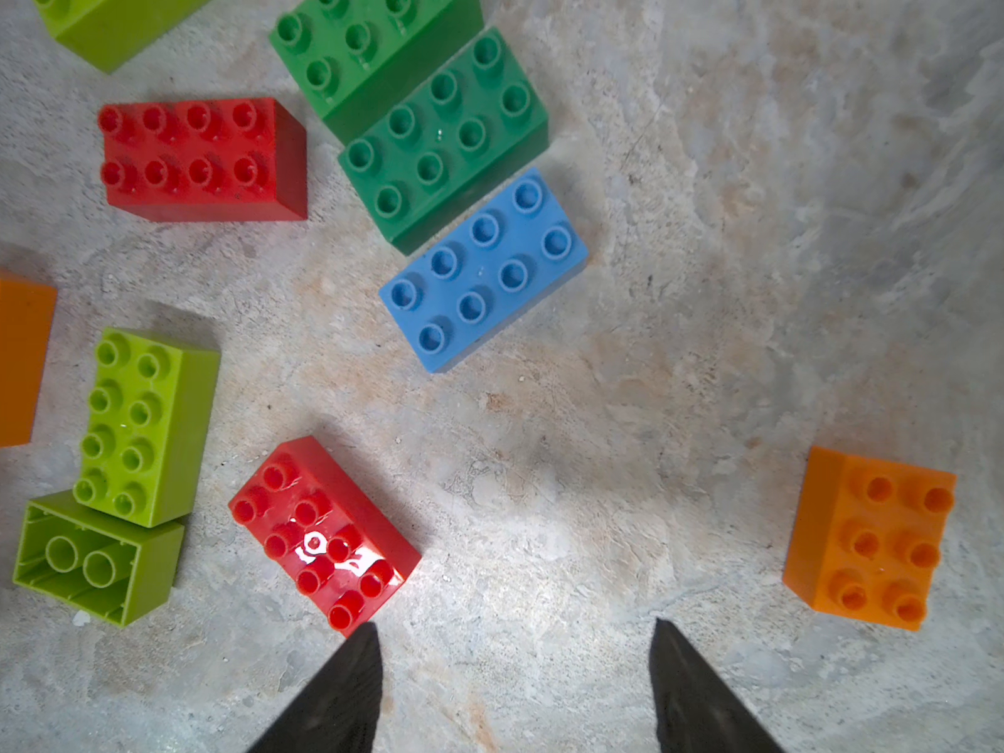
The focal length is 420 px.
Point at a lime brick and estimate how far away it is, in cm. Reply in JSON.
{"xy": [154, 388], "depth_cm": 15.5}
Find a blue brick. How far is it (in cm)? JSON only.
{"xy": [513, 252], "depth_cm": 13.9}
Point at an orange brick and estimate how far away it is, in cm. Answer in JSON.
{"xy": [873, 511], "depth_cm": 13.1}
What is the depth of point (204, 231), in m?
0.170
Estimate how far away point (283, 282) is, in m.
0.168
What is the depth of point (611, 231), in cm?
15.4
